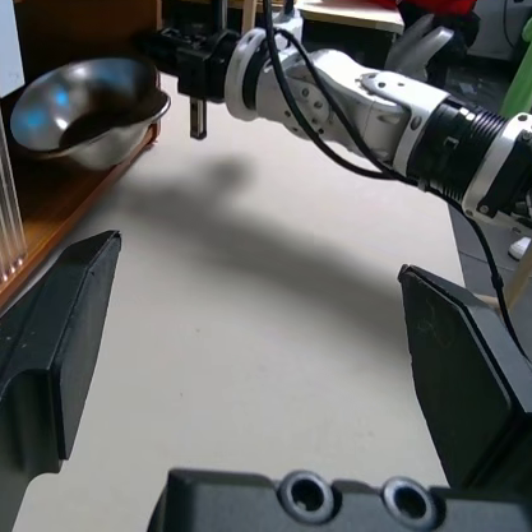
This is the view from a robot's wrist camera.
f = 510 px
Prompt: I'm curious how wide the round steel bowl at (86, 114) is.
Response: 10.8 cm

